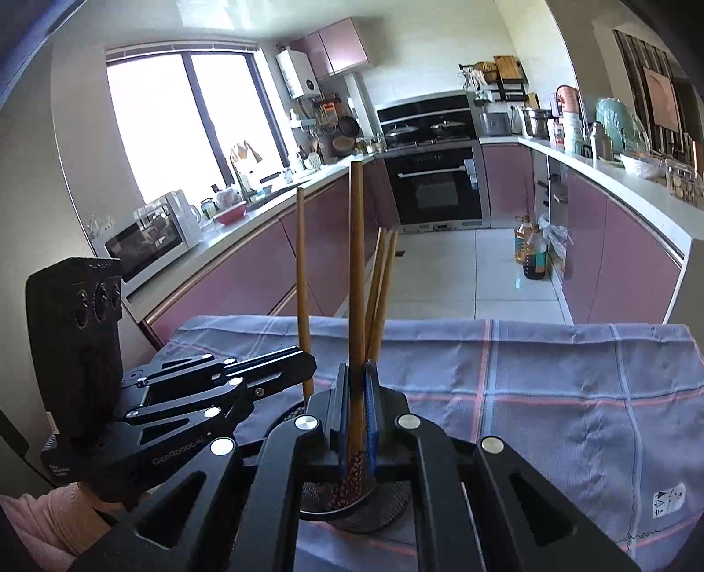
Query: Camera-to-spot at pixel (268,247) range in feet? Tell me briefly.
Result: 3.5ft, roughly.
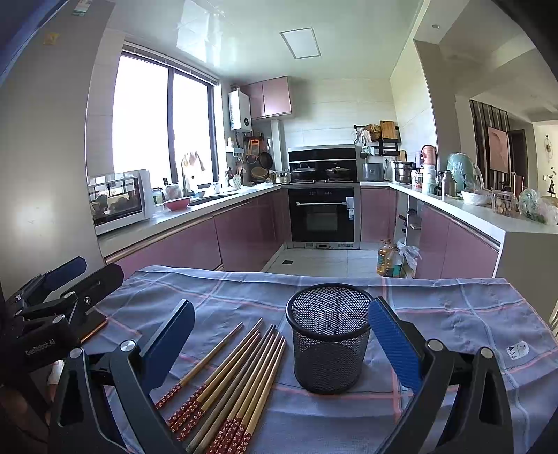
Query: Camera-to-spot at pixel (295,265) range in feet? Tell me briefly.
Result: 7.3ft, roughly.
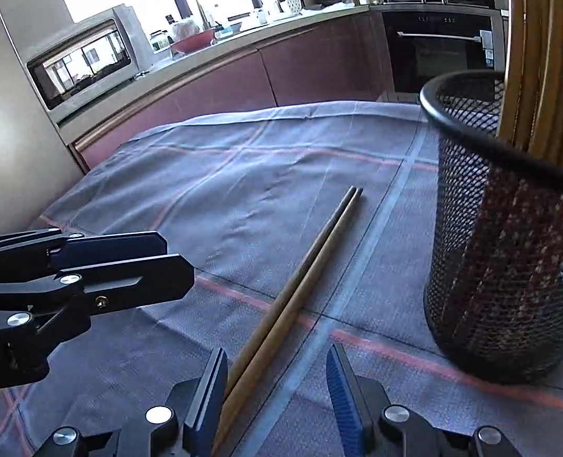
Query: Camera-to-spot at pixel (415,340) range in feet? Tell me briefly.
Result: 0.4ft, roughly.
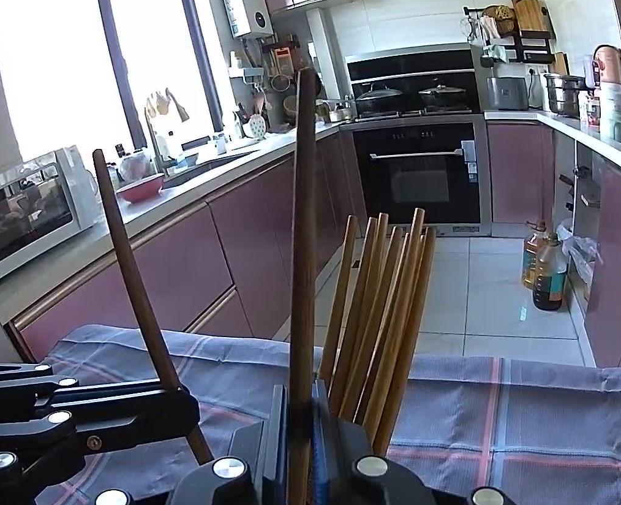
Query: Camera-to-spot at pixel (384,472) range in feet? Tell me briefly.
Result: 0.2ft, roughly.
